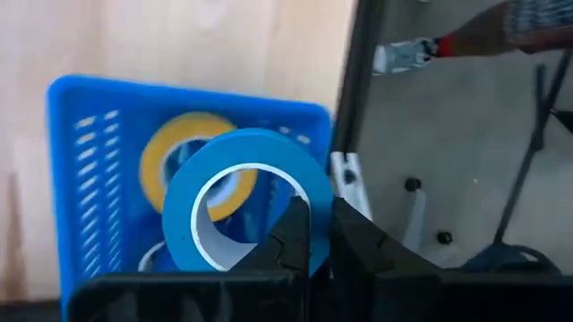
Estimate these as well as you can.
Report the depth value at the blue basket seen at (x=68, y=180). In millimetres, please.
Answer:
It's about 116 mm away.
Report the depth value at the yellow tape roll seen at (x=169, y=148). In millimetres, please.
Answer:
It's about 153 mm away.
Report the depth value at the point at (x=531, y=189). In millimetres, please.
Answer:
It's about 1463 mm away.
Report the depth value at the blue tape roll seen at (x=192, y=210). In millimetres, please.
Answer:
It's about 96 mm away.
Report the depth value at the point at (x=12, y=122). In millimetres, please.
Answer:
It's about 154 mm away.
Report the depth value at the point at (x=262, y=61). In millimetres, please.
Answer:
It's about 180 mm away.
